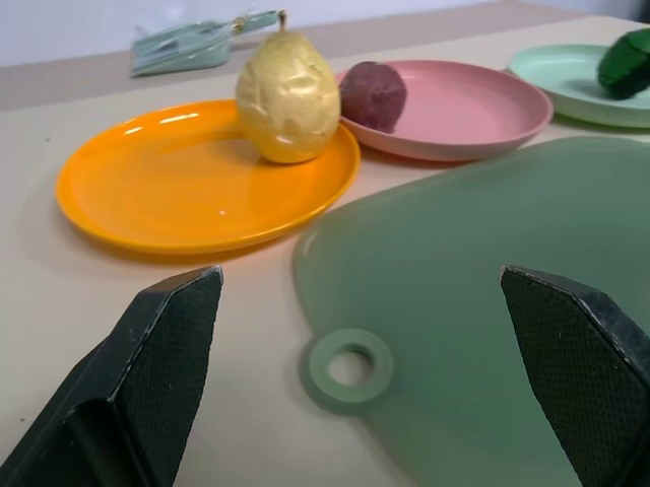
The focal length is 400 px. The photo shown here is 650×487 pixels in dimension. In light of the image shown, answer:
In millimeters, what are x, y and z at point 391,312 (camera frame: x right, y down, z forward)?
(30, 31, 182)

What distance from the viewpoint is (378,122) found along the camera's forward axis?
29.7cm

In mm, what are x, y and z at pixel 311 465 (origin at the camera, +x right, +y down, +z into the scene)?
(-4, 73, 132)

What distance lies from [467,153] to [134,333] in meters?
0.262

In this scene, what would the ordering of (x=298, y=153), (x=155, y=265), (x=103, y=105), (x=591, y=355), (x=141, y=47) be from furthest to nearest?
(x=141, y=47) → (x=103, y=105) → (x=298, y=153) → (x=155, y=265) → (x=591, y=355)

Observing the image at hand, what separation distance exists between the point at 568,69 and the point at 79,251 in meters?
0.502

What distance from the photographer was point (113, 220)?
0.768 feet

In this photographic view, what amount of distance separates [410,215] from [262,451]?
0.155 metres

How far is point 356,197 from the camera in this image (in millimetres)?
261

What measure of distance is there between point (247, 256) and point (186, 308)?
0.139 meters

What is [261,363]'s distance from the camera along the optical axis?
0.534 ft

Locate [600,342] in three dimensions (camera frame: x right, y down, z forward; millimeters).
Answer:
(45, 16, 66)

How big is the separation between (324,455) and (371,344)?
4.8 cm

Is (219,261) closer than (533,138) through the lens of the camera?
Yes

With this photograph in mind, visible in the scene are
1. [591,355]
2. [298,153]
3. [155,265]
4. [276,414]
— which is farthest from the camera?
[298,153]

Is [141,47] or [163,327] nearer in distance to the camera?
[163,327]

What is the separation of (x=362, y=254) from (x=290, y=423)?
98mm

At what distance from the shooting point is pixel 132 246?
0.203 m

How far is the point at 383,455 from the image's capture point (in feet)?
0.440

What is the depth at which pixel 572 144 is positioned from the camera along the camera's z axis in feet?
1.023

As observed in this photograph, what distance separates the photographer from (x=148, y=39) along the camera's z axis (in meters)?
0.563

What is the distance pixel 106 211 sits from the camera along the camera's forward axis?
240 mm

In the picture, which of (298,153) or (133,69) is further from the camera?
(133,69)
